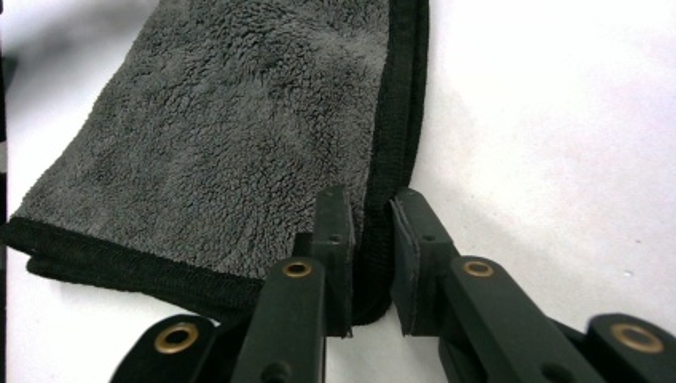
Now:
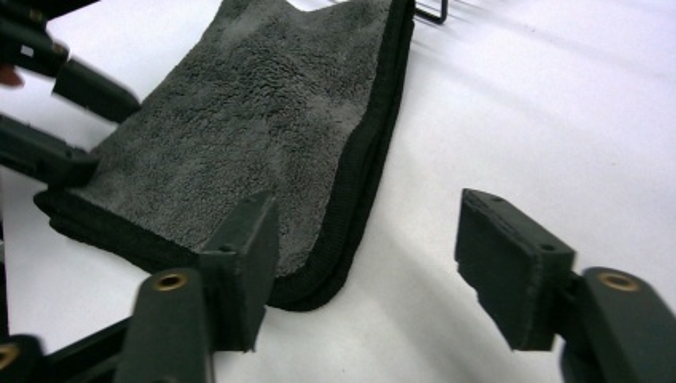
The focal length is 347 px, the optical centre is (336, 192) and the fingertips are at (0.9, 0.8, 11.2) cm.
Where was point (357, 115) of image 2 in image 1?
[380, 45]
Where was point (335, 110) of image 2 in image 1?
[350, 44]
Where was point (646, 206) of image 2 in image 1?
out of view
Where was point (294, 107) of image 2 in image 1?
[296, 54]
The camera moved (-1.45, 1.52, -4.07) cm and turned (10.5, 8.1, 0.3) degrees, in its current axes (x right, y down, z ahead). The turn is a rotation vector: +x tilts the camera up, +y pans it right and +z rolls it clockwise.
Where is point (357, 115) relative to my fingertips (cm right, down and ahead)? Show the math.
Match in image 1: (380, 45)
Lens distortion: small
Without the rotation = (380, 45) rotated by (-10.5, -8.1, -0.3) degrees = (329, 116)
Parallax in x = 329 − 357 = -28 px
Pixels from centre = 329 − 336 = -7 px
Depth = (focal length × move right − pixels from centre × move ahead) / parallax = (347 × (-1.45) − (-7) × (-4.07)) / (-28) = (-503.15 − 28.49) / (-28) = -531.64 / (-28) = 19.0 cm
Right of the camera = (x − centre x) × depth / focal length = (357 − 336) × 19.0 / 347 = 1.1 cm
Down from the camera = (y − centre y) × depth / focal length = (115 − 192) × 19.0 / 347 = -4.2 cm
Offset = (right, down, depth) − fingertips = (1.1, -4.2, 19.0) − (0.9, 0.8, 11.2) = (0.2, -5.0, 7.8) cm
Between the fingers? no
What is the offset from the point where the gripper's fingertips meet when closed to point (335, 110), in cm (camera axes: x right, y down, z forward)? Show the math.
Match in image 1: (350, 44)
Lens distortion: small
Without the rotation = (350, 44) rotated by (-10.5, -8.1, -0.3) degrees = (301, 114)
Parallax in x = 301 − 335 = -34 px
Pixels from centre = 301 − 336 = -35 px
Depth = (focal length × move right − pixels from centre × move ahead) / parallax = (347 × (-1.45) − (-35) × (-4.07)) / (-34) = (-503.15 − 142.45) / (-34) = -645.6 / (-34) = 19.0 cm
Right of the camera = (x − centre x) × depth / focal length = (335 − 336) × 19.0 / 347 = -0.1 cm
Down from the camera = (y − centre y) × depth / focal length = (110 − 192) × 19.0 / 347 = -4.5 cm
Offset = (right, down, depth) − fingertips = (-0.1, -4.5, 19.0) − (0.9, 0.8, 11.2) = (-1.0, -5.3, 7.8) cm
Between the fingers? no
